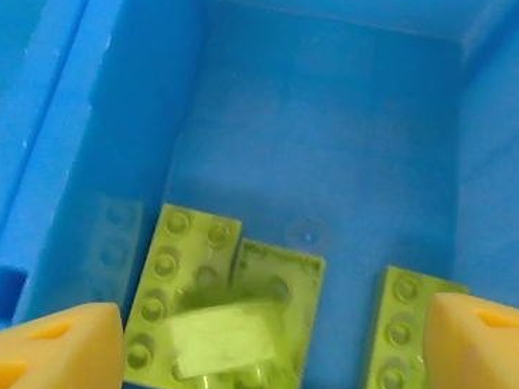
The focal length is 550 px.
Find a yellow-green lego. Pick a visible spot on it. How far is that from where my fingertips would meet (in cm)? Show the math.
Where the fingertips would meet: at (272, 324), depth ≈ 9.3 cm
Yellow-green lego: at (194, 242), depth ≈ 20.8 cm
Ahead = object depth - fingertip depth = 20.8 - 9.3 = 11.5 cm
Right of the fingertips ≈ -2.8 cm
Down from the fingertips ≈ 1.3 cm
Distance = √(ahead² + right² + down²) = √(11.5² + (-2.8)² + 1.3²) = 11.9 cm
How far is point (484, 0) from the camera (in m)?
0.239
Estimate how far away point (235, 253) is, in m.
0.207
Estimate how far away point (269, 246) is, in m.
0.204
